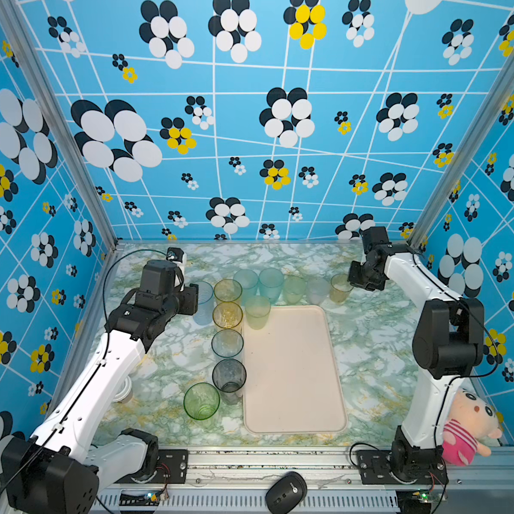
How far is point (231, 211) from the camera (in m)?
1.17
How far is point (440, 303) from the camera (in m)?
0.54
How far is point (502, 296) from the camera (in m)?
0.85
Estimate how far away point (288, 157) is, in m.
1.01
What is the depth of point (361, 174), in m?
1.05
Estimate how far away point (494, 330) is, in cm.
87.3
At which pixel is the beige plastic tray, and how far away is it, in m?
(280, 382), 0.879 m
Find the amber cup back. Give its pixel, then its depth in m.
(233, 291), 0.974 m
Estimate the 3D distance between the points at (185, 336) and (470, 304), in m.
0.73
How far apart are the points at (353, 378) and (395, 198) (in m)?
0.65
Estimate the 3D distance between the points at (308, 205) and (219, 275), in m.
0.41
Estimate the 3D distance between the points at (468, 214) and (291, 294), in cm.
59.7
